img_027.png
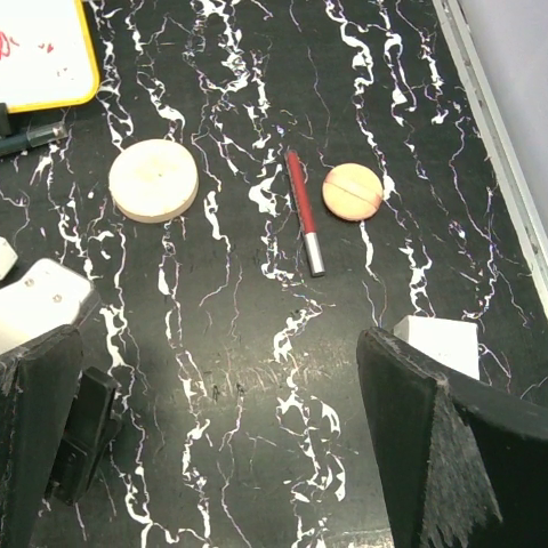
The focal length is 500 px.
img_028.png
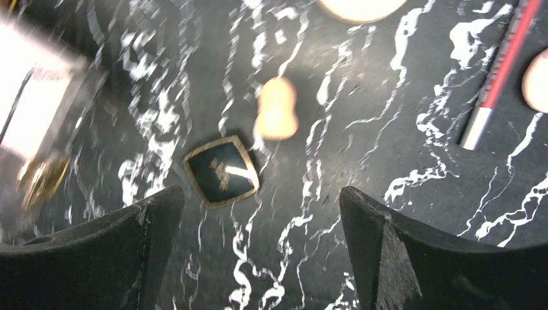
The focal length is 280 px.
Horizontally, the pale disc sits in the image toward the right.
